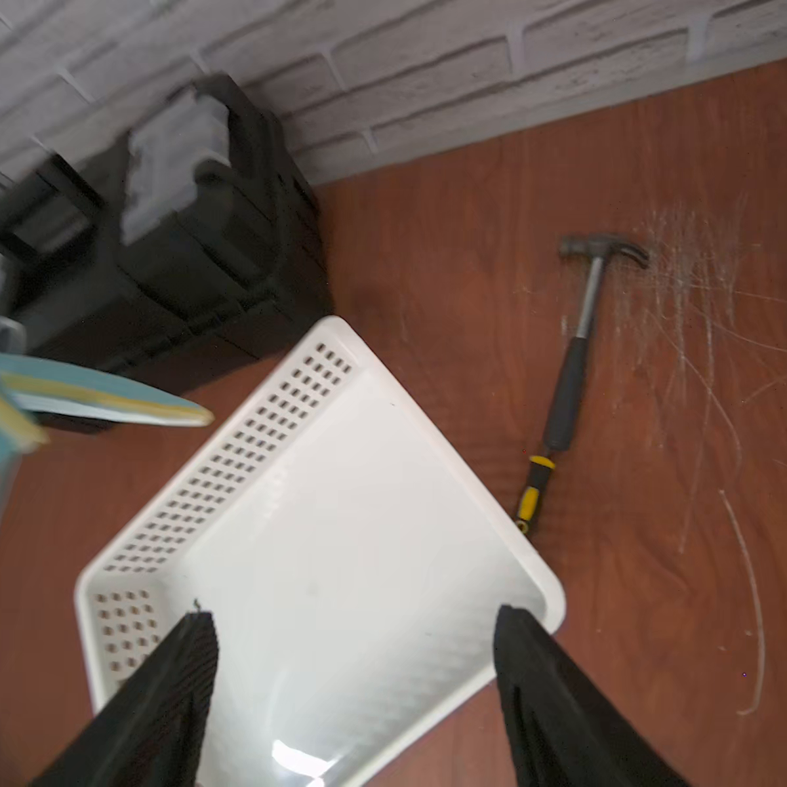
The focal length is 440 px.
Suppose the slim hammer seen at (x=570, y=372) was the goal and the gripper had been traveling to the right as the camera sees it. Has it stopped short or overshot?
=> stopped short
To close the horizontal gap between the slim hammer seen at (x=570, y=372) and the gripper by moving only the slim hammer seen at (x=570, y=372), should it be shifted right or left?
=> left
